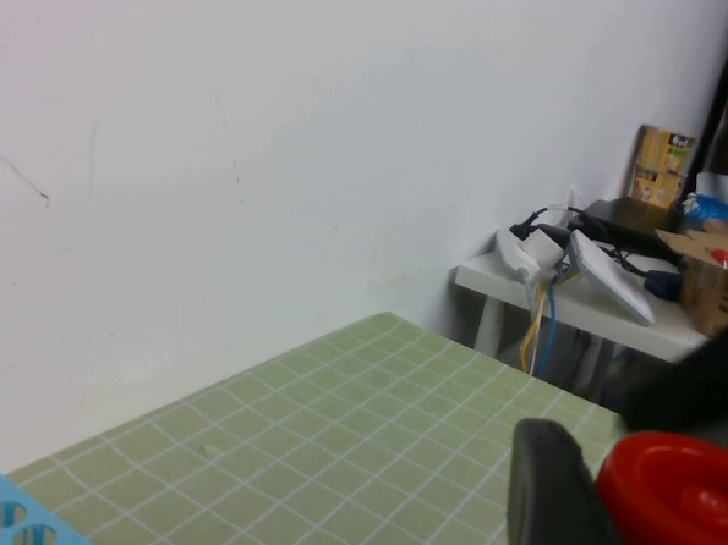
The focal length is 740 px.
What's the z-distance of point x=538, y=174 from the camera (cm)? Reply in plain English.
The z-distance from the camera to point x=538, y=174 is 129.3 centimetres.
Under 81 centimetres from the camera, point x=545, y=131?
no
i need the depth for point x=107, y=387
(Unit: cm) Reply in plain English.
Measured from the camera, point x=107, y=387 is 66.5 centimetres away.
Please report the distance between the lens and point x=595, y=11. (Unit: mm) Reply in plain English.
Point x=595, y=11 is at a depth of 1245 millimetres.
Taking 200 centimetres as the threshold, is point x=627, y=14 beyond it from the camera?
no
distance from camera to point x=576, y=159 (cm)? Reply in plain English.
Along the camera's viewing axis, point x=576, y=159 is 141.8 centimetres out.
